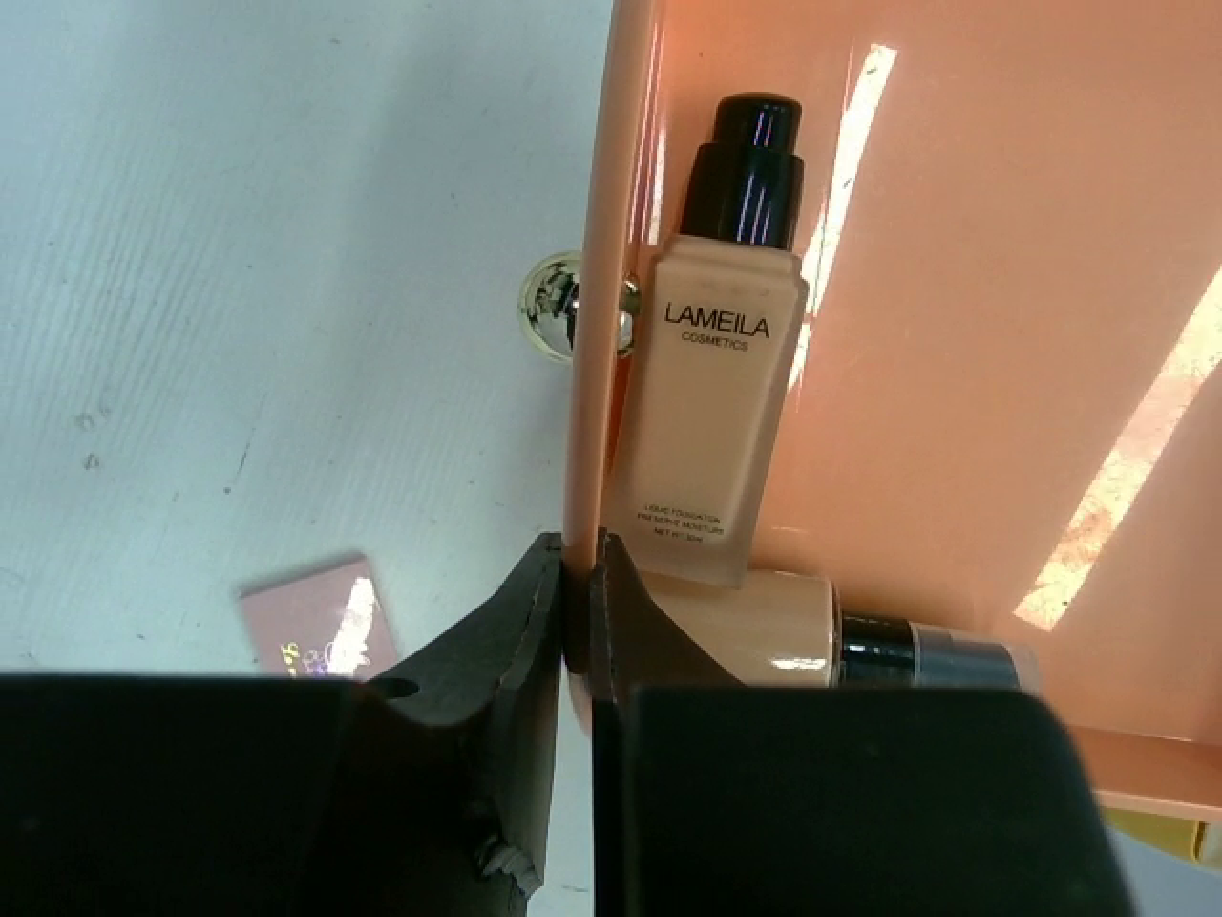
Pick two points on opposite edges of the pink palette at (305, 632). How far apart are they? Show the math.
Real size ≈ 5.3 cm
Edges: (254, 649), (383, 608)
Apparent size = √((383 - 254)² + (649 - 608)²) = 135 px
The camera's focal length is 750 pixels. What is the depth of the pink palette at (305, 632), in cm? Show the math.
Depth = focal length · real size / apparent size = 750 · 5.3 / 135 = 29.4 cm
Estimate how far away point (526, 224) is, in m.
0.330
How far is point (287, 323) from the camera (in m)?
0.302
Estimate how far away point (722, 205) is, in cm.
14.3
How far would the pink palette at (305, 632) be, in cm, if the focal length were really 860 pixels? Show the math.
Depth = focal length · real size / apparent size = 860 · 5.3 / 135 = 33.8 cm
